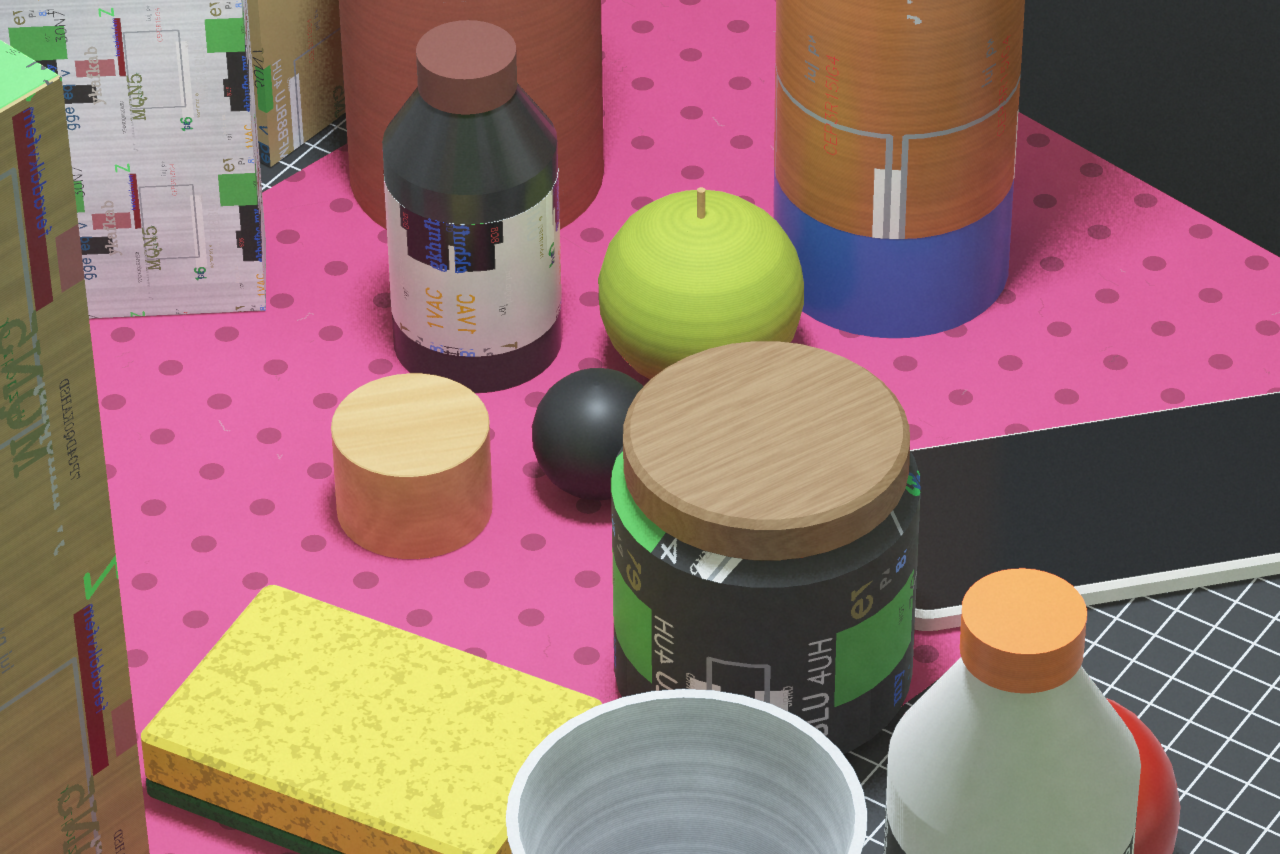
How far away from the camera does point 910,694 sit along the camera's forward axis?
129.3cm

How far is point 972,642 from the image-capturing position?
1.07 meters

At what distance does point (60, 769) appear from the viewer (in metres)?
1.17

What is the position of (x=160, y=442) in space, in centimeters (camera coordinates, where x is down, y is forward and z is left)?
(0.5, 137.9, 14.7)

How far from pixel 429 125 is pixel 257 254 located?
0.10 m

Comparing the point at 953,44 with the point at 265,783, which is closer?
the point at 265,783

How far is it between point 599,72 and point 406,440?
0.575 ft

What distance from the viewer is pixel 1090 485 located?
4.424 ft

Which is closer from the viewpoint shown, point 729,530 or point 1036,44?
point 729,530

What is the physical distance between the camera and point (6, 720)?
1.15 meters

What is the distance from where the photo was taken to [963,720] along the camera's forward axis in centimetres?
108.5

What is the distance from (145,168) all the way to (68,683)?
27.1cm

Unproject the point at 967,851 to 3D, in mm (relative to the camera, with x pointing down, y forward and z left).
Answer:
(103, 1090, -80)

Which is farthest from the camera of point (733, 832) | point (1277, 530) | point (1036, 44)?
point (1036, 44)

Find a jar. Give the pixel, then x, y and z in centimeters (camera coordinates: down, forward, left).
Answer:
[768, 536], at (2.9, 120.8, -3.5)

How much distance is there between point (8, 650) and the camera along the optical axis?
1.13m

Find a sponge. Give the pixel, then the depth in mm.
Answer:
(349, 734), 1247 mm

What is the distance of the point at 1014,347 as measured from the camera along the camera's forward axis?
1.41 metres

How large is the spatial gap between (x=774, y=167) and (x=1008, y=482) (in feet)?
0.45
